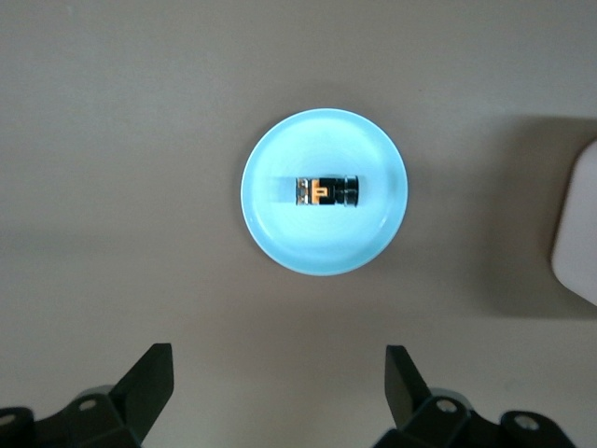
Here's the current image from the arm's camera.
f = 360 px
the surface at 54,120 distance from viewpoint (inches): 14.9
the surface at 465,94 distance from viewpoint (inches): 15.9
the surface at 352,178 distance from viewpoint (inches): 15.1
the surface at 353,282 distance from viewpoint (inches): 17.7
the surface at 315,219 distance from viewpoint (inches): 16.6
